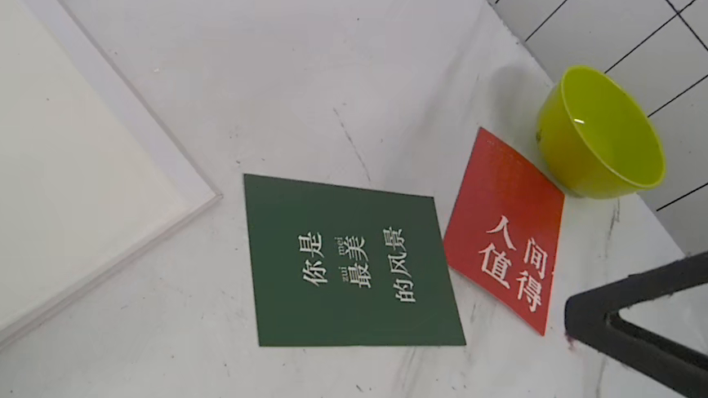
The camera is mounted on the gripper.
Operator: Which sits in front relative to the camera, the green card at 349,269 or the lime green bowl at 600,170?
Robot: The green card
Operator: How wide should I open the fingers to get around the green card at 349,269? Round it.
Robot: 10 cm
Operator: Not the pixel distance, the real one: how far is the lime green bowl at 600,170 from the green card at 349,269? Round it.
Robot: 23 cm
